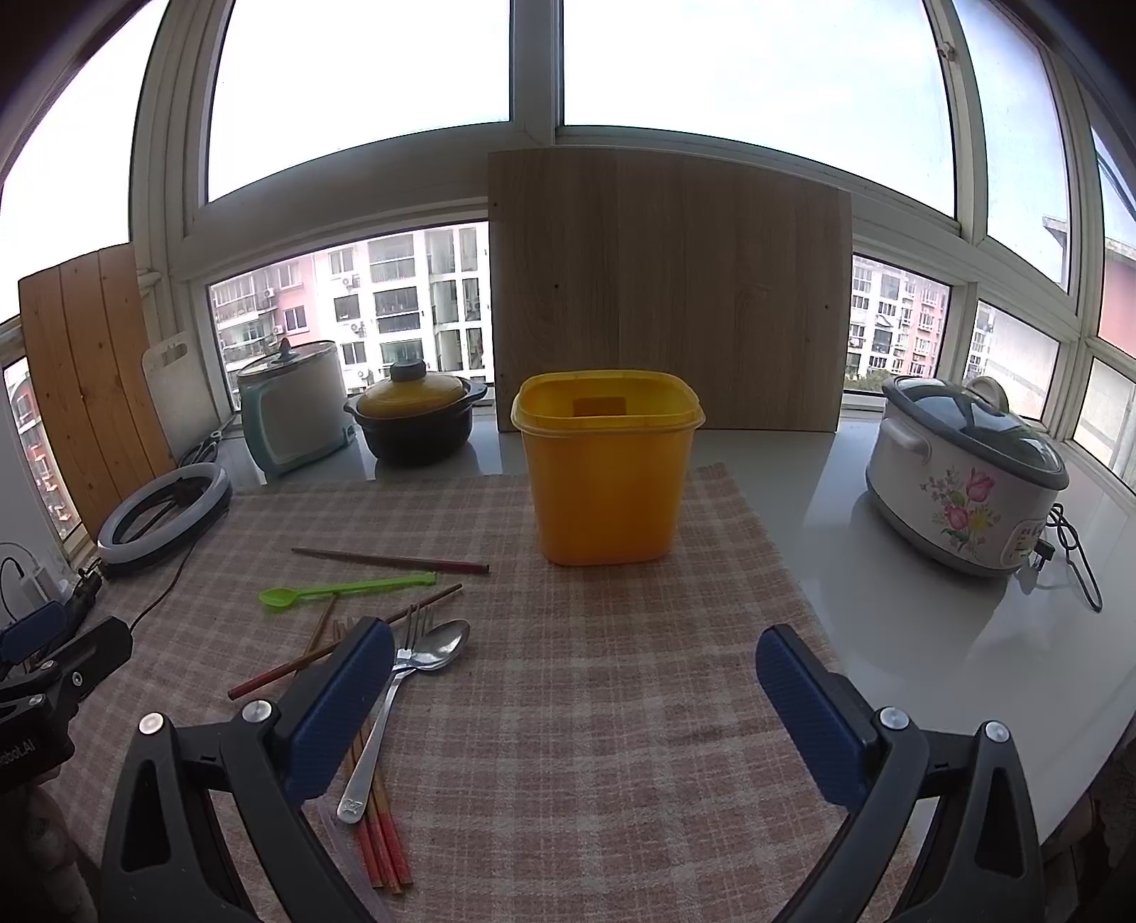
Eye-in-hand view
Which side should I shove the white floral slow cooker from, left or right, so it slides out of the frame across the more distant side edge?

Right

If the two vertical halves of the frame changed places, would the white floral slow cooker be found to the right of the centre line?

No

